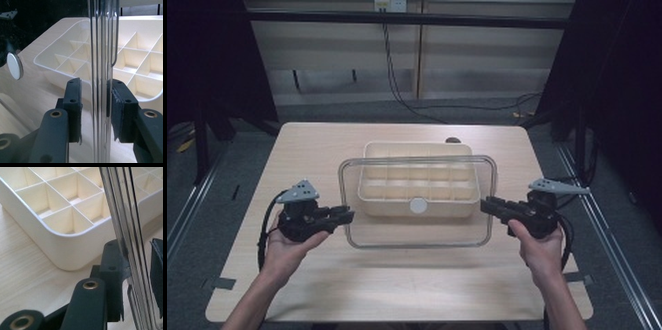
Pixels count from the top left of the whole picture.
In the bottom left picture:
[request] How far is the spot at 43,280 from me, looking through this camera? (Unit: cm)
[reply] 24.2
[request] How far is the spot at 7,309 from me, looking through this camera? (Unit: cm)
[reply] 22.2
[request] How far is the spot at 122,324 from me, looking through this camera? (Unit: cm)
[reply] 21.1
[request] How far is the spot at 85,260 from me, looking through this camera? (Unit: cm)
[reply] 24.3
[request] How far is the spot at 19,299 from me, looking through this camera? (Unit: cm)
[reply] 22.9
